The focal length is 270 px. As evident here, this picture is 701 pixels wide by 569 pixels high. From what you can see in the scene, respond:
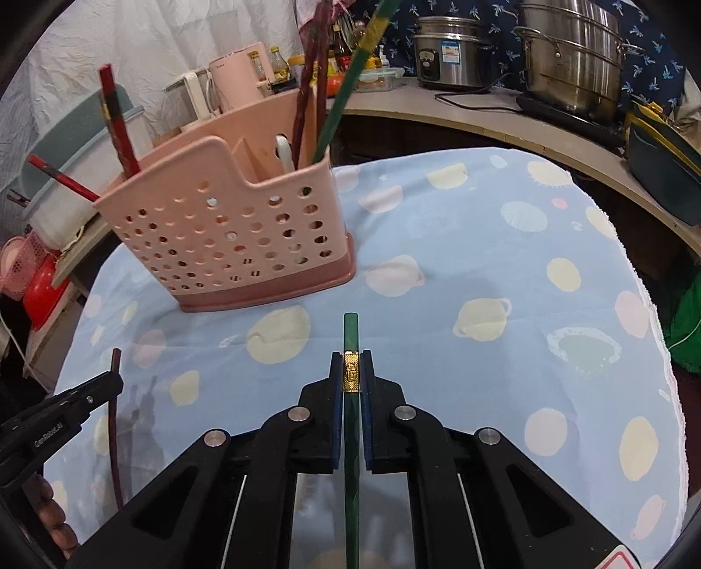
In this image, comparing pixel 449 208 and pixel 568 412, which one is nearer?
pixel 568 412

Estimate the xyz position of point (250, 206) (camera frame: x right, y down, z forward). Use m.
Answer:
(-0.064, -0.055, 0.156)

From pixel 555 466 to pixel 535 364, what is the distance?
7.0cm

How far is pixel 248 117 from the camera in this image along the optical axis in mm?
156

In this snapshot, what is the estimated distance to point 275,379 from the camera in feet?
0.585

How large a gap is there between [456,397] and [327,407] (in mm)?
102

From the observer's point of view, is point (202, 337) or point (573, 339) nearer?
point (573, 339)

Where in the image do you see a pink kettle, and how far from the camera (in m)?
(238, 77), 0.553 m

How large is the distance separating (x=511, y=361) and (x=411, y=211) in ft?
0.553

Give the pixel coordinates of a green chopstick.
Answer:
(351,333)

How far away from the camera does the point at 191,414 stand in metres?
0.170

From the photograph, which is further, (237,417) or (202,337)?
(202,337)

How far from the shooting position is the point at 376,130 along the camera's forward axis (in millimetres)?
680

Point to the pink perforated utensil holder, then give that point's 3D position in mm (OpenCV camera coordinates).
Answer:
(227, 228), at (-83, -44, 165)

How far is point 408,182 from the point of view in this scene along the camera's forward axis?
282mm

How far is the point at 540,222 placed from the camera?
0.208 metres

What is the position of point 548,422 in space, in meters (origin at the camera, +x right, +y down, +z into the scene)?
(0.118, 0.077, 0.119)

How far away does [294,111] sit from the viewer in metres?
0.156

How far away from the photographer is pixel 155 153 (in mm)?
159

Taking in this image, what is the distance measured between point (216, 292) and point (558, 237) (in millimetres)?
315

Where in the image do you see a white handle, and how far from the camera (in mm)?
(283,151), 138 mm
